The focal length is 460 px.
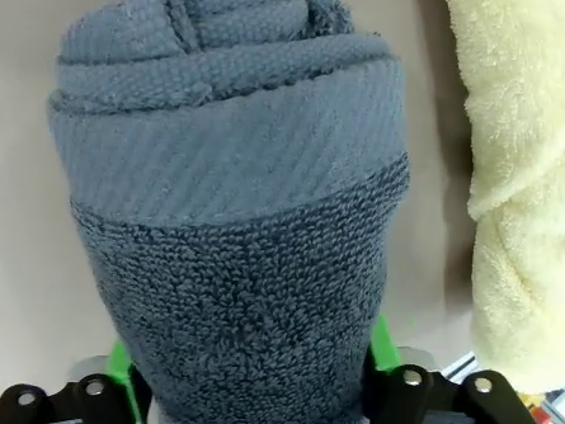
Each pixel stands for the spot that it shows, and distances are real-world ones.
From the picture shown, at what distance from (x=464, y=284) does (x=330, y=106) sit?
0.19 m

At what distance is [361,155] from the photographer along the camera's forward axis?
81 millimetres

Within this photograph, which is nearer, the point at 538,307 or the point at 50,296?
the point at 50,296

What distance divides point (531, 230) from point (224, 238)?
13.1 centimetres

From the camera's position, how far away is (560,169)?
0.14 metres

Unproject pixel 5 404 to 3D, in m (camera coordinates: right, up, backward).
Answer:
(-0.062, -0.045, -0.085)

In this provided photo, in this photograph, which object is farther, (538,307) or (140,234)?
(538,307)

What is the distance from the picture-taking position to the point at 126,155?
7.1cm

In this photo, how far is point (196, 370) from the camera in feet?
0.30

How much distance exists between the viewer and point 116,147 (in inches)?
2.77

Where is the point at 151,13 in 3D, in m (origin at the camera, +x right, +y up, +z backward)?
(-0.022, 0.033, -0.070)

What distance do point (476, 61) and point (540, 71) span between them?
26mm

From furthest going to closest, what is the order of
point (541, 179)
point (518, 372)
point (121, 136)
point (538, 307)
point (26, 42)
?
point (518, 372) → point (538, 307) → point (541, 179) → point (26, 42) → point (121, 136)

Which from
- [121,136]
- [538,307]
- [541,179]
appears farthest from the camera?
[538,307]

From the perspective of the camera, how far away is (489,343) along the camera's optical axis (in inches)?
8.01

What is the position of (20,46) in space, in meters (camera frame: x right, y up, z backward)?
(-0.074, 0.047, -0.110)

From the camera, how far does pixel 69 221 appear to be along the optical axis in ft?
0.45

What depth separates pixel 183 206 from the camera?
7.4cm

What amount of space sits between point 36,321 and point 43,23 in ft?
0.34

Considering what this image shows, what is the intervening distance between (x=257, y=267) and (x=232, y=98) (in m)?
0.03

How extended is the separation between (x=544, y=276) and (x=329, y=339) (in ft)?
0.38

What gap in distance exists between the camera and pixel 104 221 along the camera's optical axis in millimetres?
77

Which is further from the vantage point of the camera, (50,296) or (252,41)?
(50,296)
